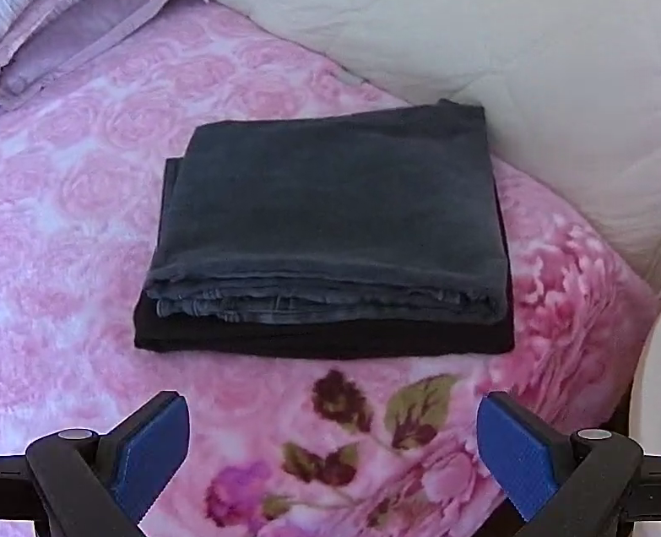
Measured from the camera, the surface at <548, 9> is 23.1 in away.
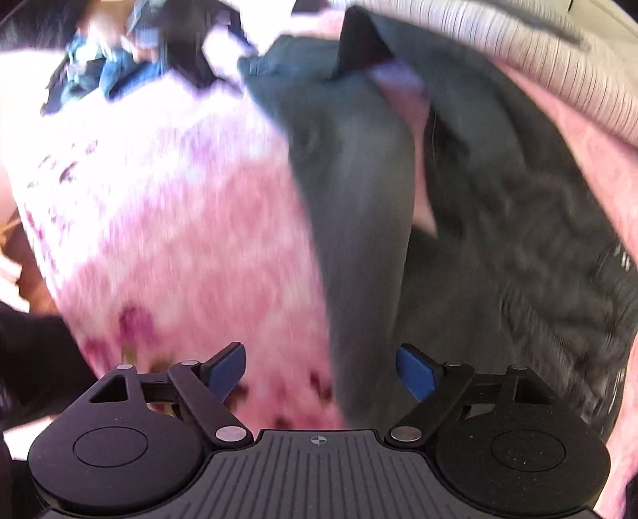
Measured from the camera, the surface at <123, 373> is 3.1 in away.
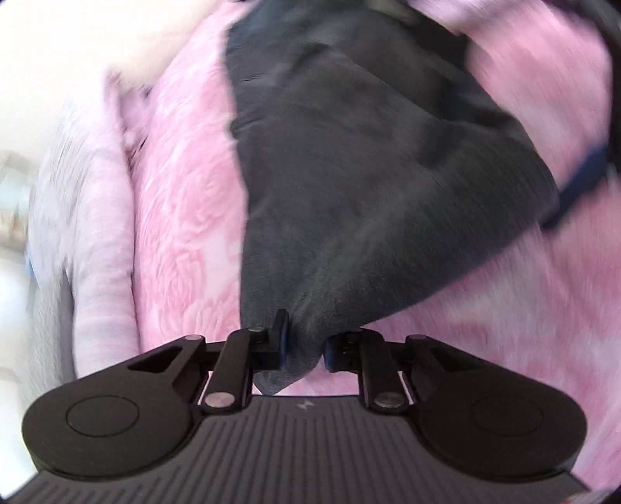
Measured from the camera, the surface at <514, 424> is 1.8 in away.
